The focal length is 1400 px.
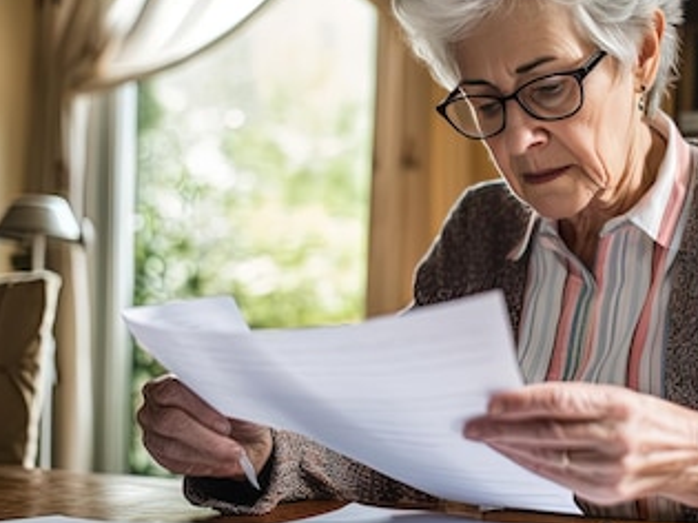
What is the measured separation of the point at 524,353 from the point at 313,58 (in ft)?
6.33

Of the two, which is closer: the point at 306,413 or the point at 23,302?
the point at 306,413

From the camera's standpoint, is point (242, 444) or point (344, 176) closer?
point (242, 444)

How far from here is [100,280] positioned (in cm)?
354

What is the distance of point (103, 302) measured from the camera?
354 centimetres

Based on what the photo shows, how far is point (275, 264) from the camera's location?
134 inches

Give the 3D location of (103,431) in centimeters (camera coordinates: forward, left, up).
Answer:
(353, 61, -42)

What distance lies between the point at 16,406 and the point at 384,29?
1135 mm

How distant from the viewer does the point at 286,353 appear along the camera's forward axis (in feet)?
3.03

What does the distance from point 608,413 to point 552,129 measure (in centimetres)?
59

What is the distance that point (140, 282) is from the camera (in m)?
3.55

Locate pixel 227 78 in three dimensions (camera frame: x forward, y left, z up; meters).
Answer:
(3.47, 0.30, 0.45)

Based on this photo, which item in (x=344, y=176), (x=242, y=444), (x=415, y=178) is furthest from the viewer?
(x=344, y=176)

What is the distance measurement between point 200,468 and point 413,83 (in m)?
1.62

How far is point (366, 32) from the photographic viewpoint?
3301 millimetres

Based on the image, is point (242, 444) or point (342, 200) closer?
point (242, 444)

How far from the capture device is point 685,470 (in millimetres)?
950

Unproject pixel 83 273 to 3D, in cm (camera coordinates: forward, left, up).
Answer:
(327, 61, -3)

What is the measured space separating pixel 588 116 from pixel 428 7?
0.20 metres

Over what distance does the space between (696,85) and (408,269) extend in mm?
685

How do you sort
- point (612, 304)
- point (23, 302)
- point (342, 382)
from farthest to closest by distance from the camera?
point (23, 302), point (612, 304), point (342, 382)

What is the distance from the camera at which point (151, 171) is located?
11.7 ft

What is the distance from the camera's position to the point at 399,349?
0.86m
